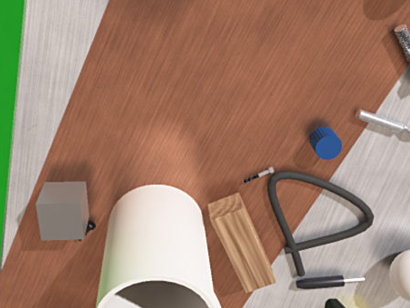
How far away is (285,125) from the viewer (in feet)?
1.21

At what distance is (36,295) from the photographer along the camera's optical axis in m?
0.42

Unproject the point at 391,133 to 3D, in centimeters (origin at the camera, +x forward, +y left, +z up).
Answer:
(38.0, -13.5, 1.5)

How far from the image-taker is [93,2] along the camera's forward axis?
0.32 metres

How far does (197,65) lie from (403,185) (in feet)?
0.61

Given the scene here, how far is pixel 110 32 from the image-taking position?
1.078 feet

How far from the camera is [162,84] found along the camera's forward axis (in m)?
0.35

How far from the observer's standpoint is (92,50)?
333 mm

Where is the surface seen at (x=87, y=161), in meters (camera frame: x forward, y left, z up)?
(0.368, 0.085, -0.006)

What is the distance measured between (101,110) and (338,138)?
165mm

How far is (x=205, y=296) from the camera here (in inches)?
11.72

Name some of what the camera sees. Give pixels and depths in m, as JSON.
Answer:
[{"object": "bolt", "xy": [259, 175], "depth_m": 0.381}, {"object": "block", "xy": [62, 210], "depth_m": 0.350}, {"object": "cap", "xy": [325, 143], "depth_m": 0.360}]

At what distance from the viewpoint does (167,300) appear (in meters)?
0.37
